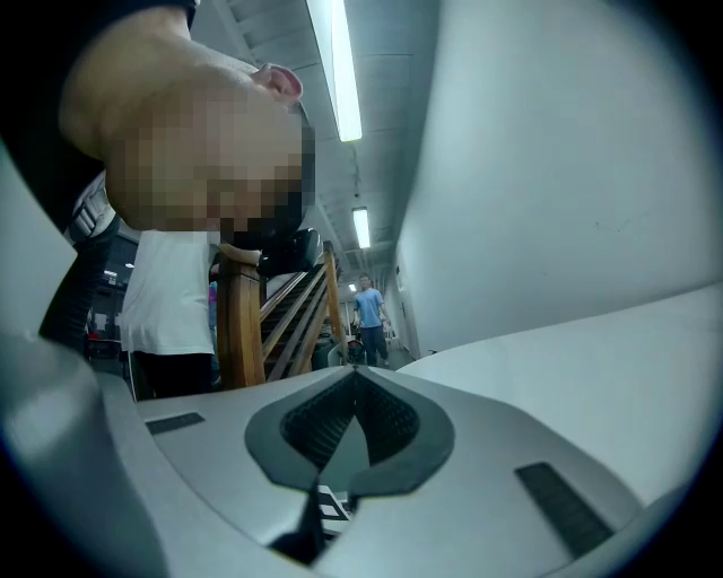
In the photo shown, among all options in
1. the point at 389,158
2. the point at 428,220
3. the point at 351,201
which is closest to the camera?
the point at 428,220

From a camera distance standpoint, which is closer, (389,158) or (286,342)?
(286,342)

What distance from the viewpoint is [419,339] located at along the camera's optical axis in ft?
8.369

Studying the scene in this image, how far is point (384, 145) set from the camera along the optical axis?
151.9 cm

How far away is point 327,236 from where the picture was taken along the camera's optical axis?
2.984 metres

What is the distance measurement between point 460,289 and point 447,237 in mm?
402

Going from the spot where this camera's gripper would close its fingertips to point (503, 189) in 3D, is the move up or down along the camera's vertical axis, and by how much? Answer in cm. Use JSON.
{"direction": "up", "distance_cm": 46.3}

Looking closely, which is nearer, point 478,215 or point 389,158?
point 478,215

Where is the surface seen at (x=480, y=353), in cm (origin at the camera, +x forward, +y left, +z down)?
(32.6, -26.6, 15.4)

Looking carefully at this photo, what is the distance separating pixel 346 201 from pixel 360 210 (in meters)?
0.428

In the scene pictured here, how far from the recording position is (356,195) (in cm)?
228.7

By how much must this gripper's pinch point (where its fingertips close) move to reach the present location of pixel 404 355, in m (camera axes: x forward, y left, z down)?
(3.595, -0.968, 1.537)

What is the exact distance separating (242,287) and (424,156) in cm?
162.7

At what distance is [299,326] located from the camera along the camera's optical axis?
56.49 inches

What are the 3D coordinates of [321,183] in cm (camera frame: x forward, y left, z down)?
(195.8, 53.5, -131.6)

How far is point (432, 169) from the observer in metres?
1.139

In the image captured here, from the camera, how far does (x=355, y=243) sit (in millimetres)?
3669

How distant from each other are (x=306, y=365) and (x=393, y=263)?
2.984 metres

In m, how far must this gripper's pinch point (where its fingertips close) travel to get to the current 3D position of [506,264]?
0.857

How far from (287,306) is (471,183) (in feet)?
5.233

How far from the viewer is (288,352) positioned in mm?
1147

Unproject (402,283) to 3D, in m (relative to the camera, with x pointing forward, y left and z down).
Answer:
(3.239, -0.764, -0.041)

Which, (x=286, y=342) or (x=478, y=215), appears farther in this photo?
(x=286, y=342)

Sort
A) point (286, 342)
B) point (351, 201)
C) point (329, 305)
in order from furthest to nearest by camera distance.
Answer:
point (329, 305), point (351, 201), point (286, 342)

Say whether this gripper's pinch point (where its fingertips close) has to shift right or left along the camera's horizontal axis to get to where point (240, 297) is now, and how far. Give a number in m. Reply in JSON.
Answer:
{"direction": "left", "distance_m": 0.549}

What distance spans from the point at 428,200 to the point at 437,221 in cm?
23.6

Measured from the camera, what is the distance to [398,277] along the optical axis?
3552mm
